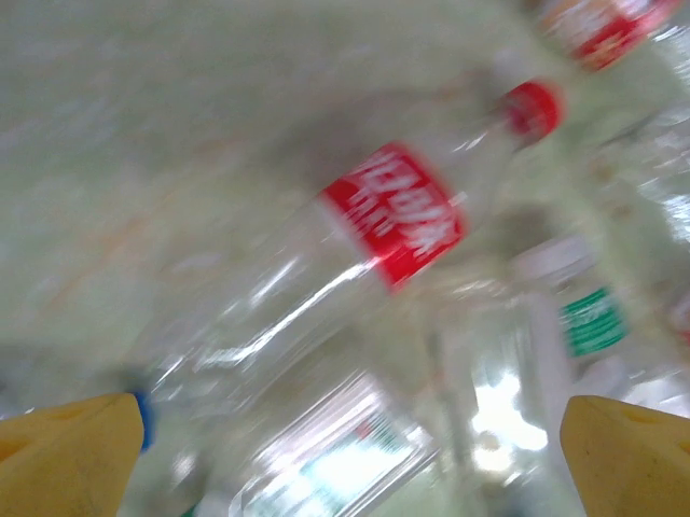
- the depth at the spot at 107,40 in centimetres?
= 23.3
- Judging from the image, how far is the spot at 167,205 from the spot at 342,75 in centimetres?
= 12.4
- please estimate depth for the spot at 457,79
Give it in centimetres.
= 25.1
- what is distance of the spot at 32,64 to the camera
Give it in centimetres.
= 22.9
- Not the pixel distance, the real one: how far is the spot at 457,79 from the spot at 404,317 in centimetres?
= 14.5
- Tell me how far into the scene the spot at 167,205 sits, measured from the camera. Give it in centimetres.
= 23.6
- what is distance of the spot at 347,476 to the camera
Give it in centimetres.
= 24.4
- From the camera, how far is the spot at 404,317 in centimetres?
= 24.8
